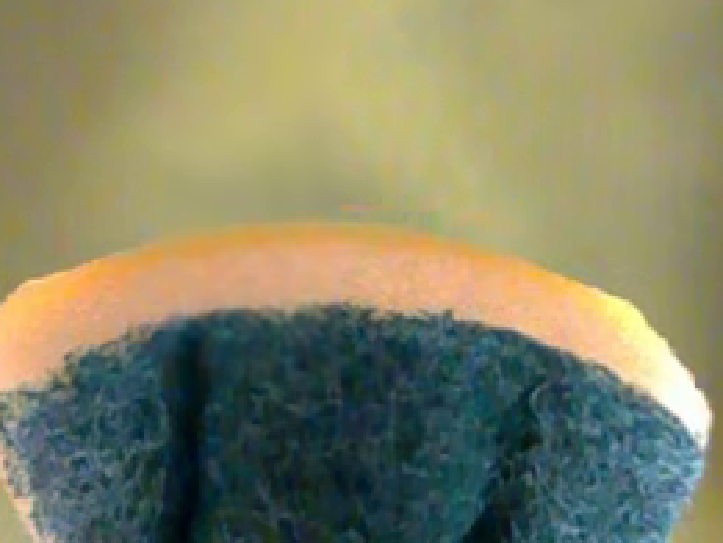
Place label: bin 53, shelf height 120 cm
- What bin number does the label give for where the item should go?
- The label says it should go in bin 53.
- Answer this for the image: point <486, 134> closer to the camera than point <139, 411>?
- No.
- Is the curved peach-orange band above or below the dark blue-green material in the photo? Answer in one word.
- Above
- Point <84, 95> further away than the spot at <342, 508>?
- Yes.
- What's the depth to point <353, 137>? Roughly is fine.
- About 15 cm.
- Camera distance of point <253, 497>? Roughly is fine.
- About 7 cm.
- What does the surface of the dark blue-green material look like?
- It looks fuzzy, with many fine tangled fibres.
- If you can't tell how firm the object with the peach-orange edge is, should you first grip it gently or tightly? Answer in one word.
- Gently
